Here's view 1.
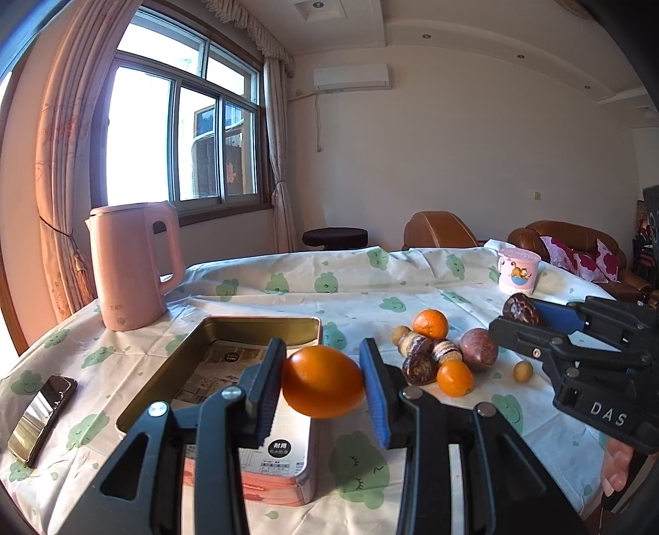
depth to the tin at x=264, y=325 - 0.3 m
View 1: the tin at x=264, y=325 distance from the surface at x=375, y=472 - 0.2 m
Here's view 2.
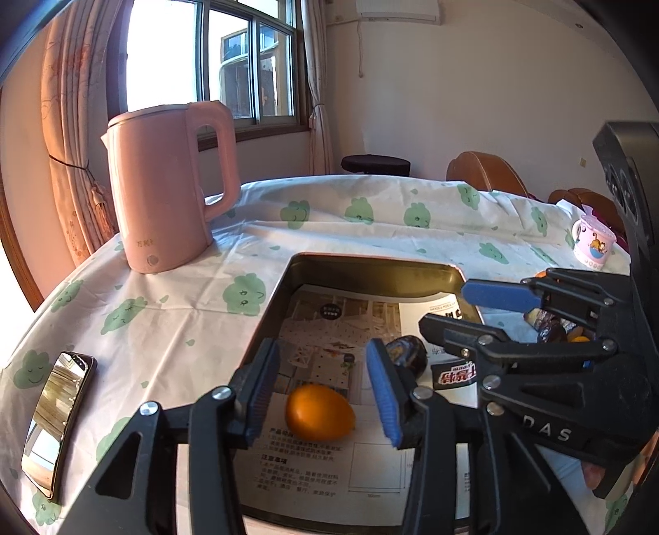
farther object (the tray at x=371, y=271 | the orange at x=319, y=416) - the tray
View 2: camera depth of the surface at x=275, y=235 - 0.3 m
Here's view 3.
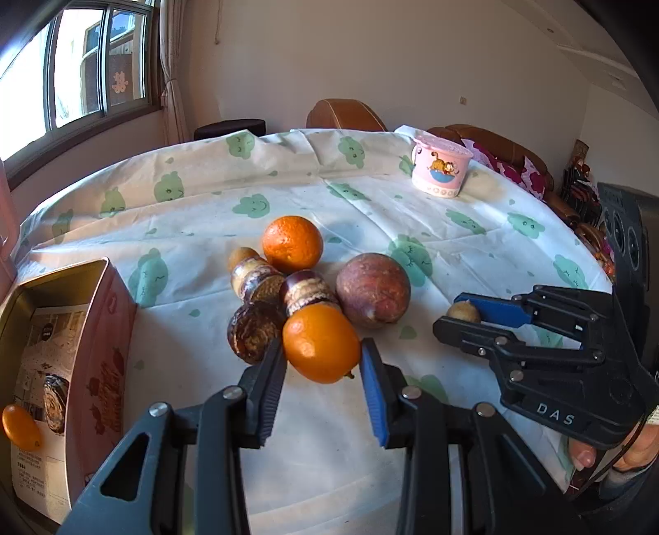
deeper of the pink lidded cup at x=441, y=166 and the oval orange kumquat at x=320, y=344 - the pink lidded cup
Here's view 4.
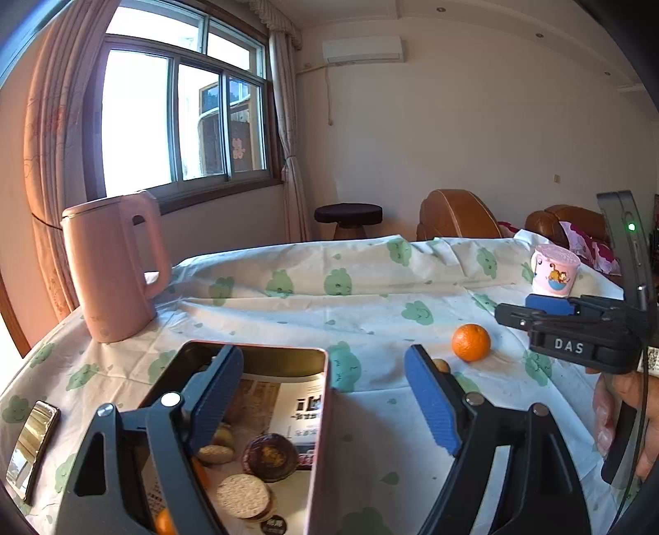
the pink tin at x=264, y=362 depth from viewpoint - 0.2 m
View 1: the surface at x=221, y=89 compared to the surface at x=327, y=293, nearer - the surface at x=327, y=293
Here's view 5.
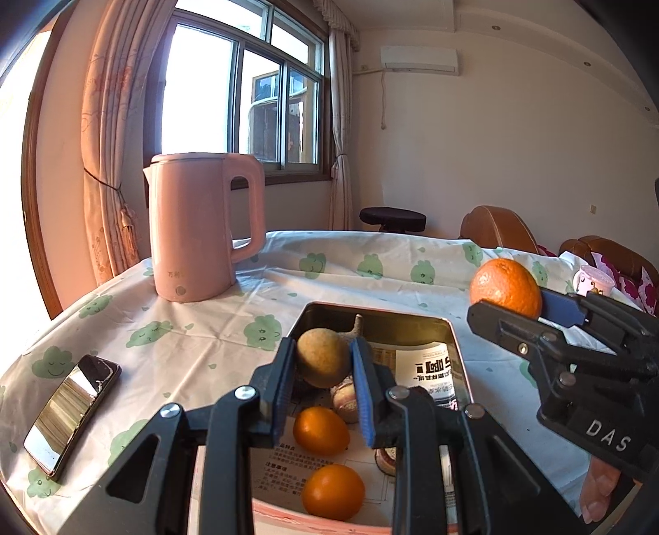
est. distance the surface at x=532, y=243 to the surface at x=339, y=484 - 1.5 m
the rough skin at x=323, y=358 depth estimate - 0.1 m
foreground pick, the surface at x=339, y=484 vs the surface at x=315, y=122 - the surface at x=339, y=484
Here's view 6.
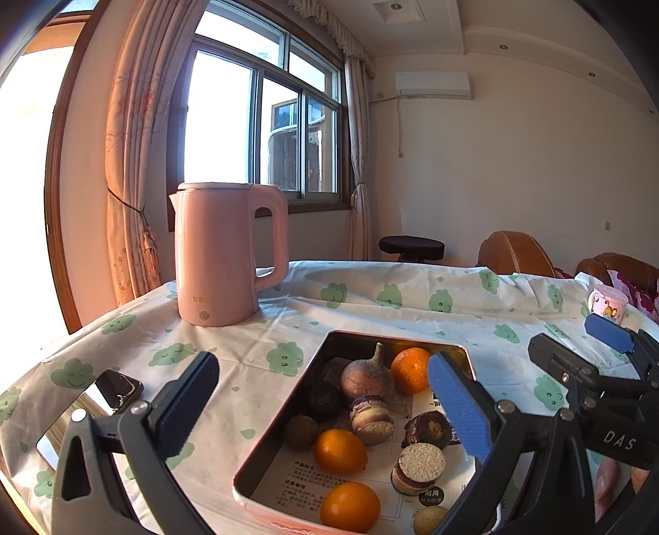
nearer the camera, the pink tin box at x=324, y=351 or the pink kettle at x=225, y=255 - the pink tin box
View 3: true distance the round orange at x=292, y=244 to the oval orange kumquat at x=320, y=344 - 0.1 m
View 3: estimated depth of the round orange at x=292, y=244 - 0.2 m
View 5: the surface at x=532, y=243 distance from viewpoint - 1.0 m
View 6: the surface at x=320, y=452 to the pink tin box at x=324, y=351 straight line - 0.1 m
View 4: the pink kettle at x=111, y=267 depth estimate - 0.3 m
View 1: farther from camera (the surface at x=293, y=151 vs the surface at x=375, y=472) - the surface at x=293, y=151
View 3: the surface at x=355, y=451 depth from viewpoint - 0.1 m
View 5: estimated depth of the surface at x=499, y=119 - 1.6 m
